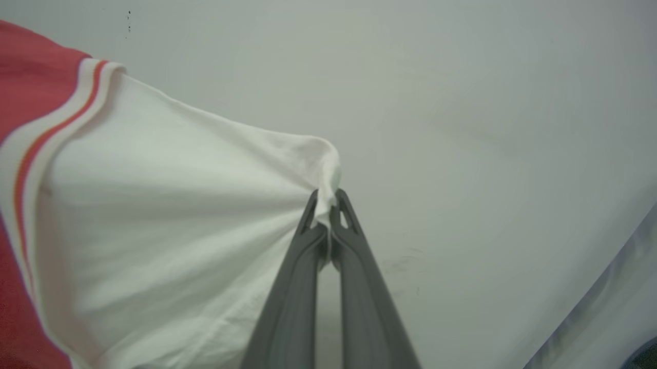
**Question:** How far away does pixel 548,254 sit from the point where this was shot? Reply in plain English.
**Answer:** The range from the camera to pixel 548,254 is 616 mm.

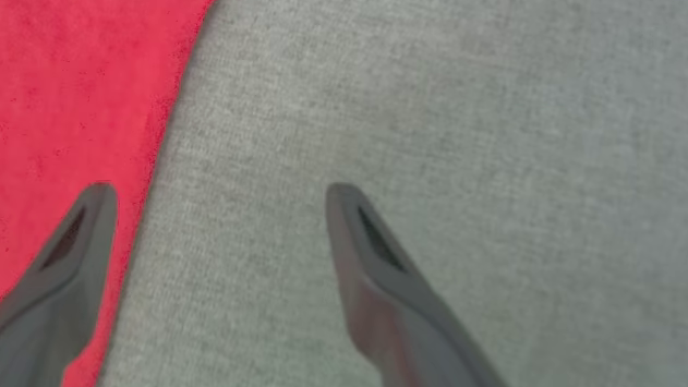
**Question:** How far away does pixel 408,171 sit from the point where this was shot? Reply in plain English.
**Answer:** The range from the camera to pixel 408,171 is 169 mm.

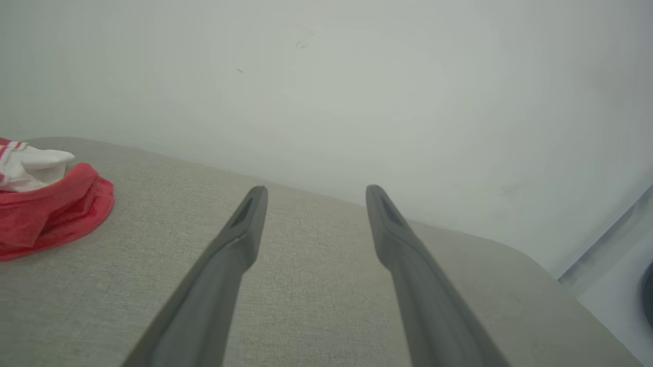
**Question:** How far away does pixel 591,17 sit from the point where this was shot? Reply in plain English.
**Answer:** The range from the camera to pixel 591,17 is 547 mm.

